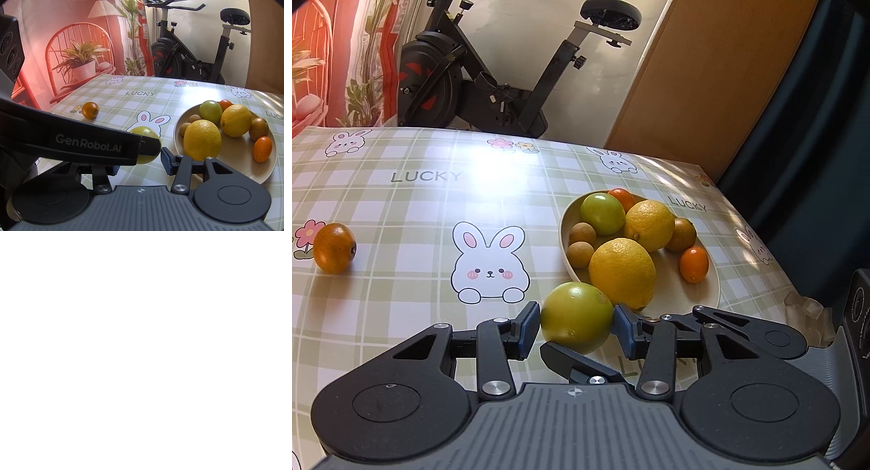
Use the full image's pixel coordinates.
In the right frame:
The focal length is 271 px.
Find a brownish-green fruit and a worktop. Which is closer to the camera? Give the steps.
Brownish-green fruit: pixel (681, 234), depth ≈ 29.6 cm
Worktop: pixel (412, 202), depth ≈ 24.5 cm
Depths: 24.5 < 29.6
Closer to the camera: worktop
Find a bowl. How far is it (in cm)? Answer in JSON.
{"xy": [708, 289], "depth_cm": 27.6}
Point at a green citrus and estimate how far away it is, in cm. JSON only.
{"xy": [576, 317], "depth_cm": 13.1}
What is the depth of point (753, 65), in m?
0.40
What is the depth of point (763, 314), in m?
0.31
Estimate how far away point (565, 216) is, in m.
0.27
